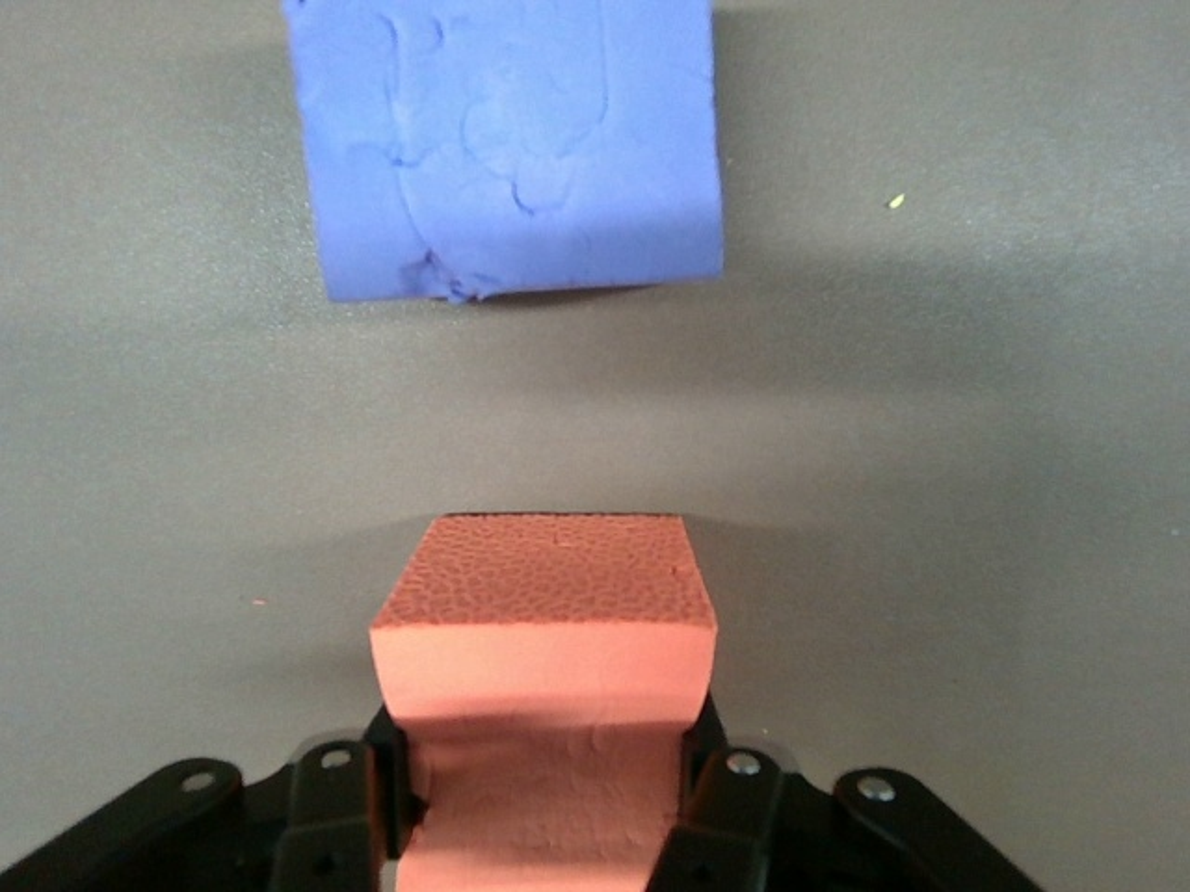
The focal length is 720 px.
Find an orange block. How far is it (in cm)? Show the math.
Position in the image: (543, 642)
Opposite edges: (385, 703), (701, 703)
Apparent size = 701 − 385 = 316 px
Actual size ≈ 5.4 cm
Distance = focal length × actual size ÷ apparent size = 720 × 5.4 ÷ 316 = 12.3 cm
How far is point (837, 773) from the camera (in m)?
0.19
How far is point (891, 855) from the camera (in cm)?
9.5
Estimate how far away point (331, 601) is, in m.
0.18
